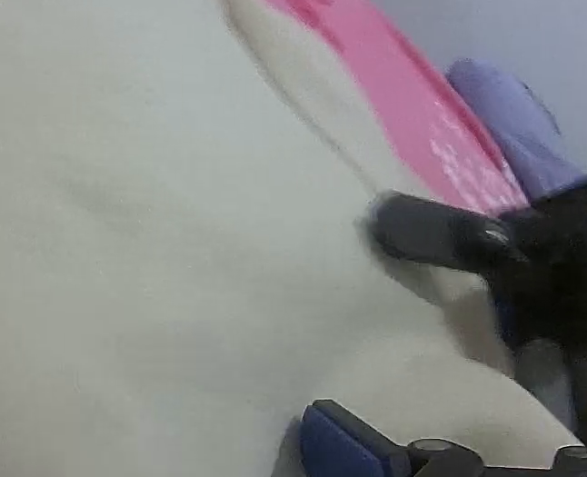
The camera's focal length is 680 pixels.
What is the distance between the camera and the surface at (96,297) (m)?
Looks like 0.127 m.
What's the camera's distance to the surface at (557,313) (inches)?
Depth: 10.1 in.
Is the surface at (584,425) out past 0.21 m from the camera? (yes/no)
yes
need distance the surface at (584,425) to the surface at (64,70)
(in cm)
24.6 cm or so.
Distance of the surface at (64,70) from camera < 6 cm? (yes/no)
no
